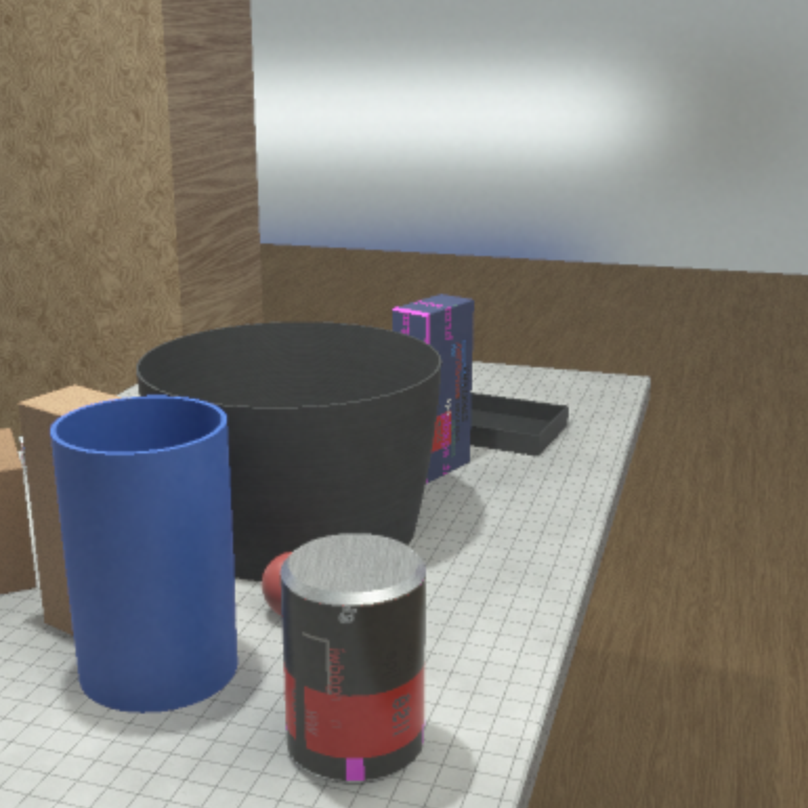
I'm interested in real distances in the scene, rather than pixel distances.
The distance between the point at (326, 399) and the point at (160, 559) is 36 cm.
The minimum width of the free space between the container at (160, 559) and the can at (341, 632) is 6 cm.
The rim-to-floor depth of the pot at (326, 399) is 13 cm.
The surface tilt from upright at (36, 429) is 0°.
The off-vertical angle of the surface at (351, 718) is 0°.
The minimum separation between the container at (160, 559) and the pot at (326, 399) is 5 cm.
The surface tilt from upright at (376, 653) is 0°.
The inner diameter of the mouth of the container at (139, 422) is 9 cm.
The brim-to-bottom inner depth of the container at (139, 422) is 15 cm.
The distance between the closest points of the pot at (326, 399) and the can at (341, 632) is 14 cm.
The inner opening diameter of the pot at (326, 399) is 22 cm.
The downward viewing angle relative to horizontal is 19°.
